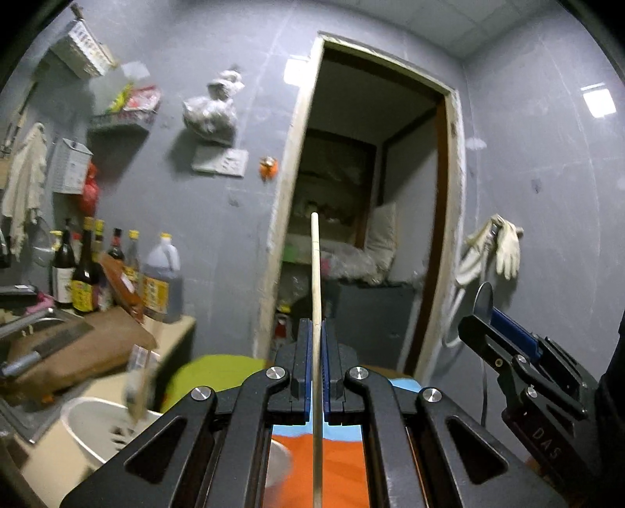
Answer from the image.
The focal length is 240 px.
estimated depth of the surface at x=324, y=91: 1433 mm.
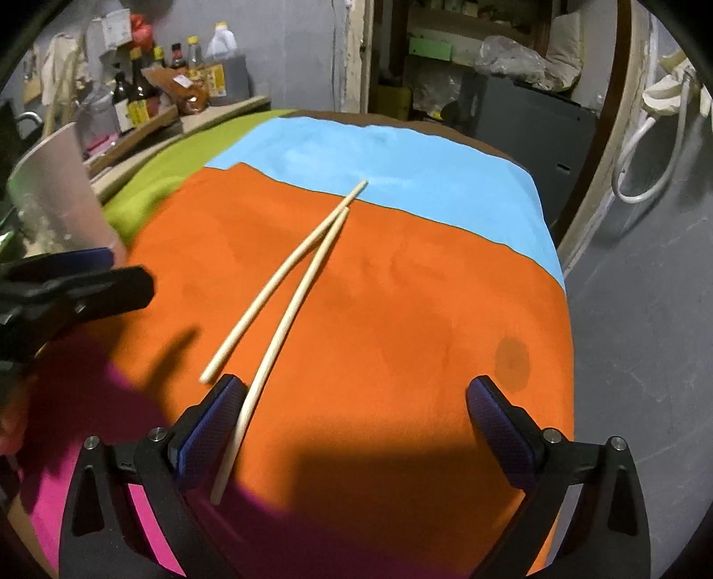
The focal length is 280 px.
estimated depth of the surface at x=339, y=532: 77 mm.
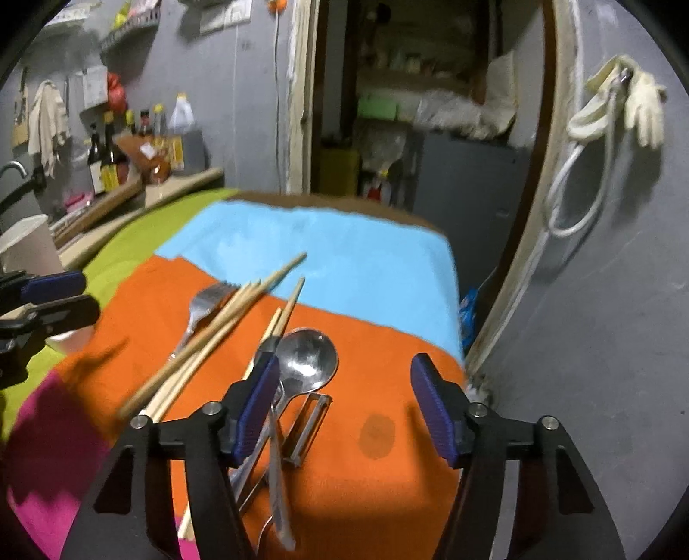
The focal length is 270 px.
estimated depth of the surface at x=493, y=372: 917 mm.
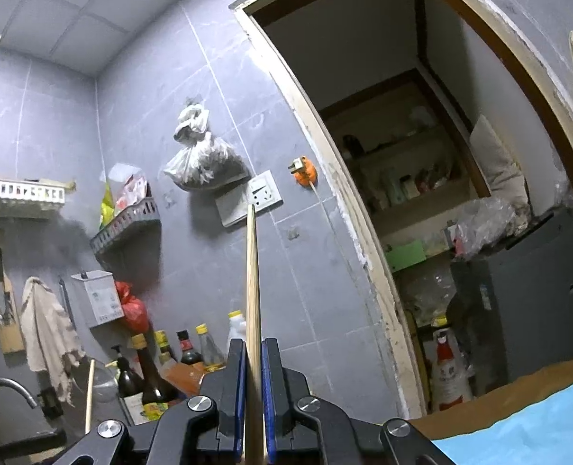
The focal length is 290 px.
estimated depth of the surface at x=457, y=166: 1672 mm.
